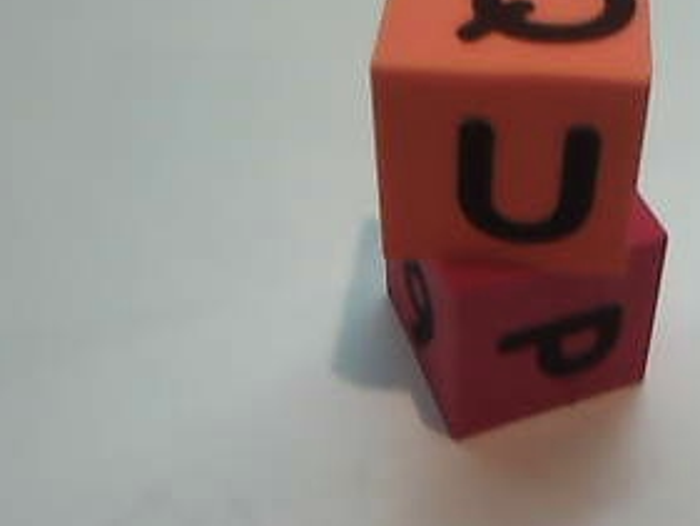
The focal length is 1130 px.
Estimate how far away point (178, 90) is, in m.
0.36
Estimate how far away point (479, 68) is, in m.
0.21
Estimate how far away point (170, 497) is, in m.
0.26
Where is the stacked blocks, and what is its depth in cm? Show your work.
Pixel: (516, 183)
Edge pixels: (376, 184), (638, 167)
Size in the image = √((638 - 376)² + (184 - 167)²) = 263 px
Real size ≈ 5.3 cm
Distance from the camera = focal length × real size / size in the image = 1130 × 5.3 / 263 = 22.8 cm
